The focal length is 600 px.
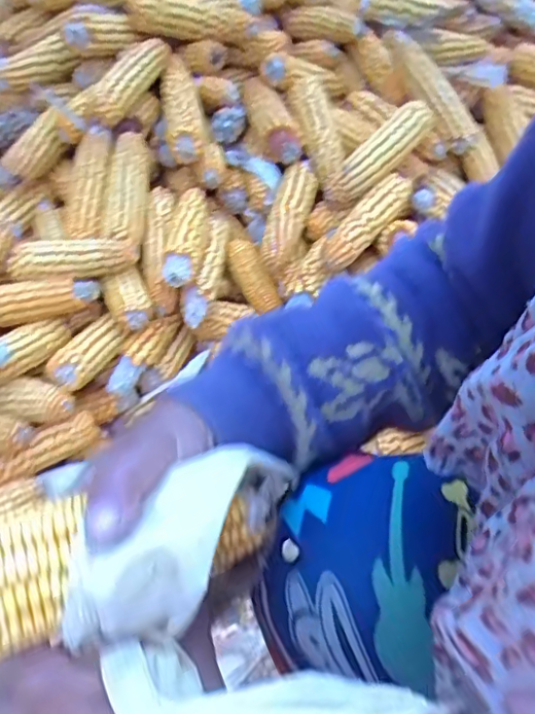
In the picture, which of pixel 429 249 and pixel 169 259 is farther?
pixel 169 259

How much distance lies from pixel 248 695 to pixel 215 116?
32.14 inches

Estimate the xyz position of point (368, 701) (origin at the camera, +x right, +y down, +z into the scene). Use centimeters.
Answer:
(2.7, 9.3, 16.2)

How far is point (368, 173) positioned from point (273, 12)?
313 mm

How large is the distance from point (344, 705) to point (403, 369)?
0.198m

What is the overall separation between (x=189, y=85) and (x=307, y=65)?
0.179 m

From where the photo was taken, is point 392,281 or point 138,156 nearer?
point 392,281

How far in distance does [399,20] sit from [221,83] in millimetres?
276

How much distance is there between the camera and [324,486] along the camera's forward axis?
0.975 feet

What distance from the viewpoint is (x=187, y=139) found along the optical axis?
0.780 m

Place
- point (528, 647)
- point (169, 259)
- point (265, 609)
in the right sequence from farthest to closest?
point (169, 259)
point (265, 609)
point (528, 647)

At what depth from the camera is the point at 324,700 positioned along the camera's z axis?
0.534 ft

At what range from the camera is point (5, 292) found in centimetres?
71.7

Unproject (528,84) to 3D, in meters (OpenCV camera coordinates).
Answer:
(0.364, -0.380, 0.836)

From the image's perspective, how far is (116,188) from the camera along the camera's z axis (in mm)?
770

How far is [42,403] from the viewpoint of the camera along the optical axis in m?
0.707

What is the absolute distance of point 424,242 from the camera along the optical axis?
0.365 metres

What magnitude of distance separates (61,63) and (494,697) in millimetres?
925

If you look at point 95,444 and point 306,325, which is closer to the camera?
point 306,325

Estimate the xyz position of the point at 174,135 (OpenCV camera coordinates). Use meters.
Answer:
(-0.121, -0.288, 0.777)

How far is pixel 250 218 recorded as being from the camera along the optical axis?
0.875 m

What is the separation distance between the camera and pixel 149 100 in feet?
2.753

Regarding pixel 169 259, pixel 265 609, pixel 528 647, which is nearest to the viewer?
pixel 528 647
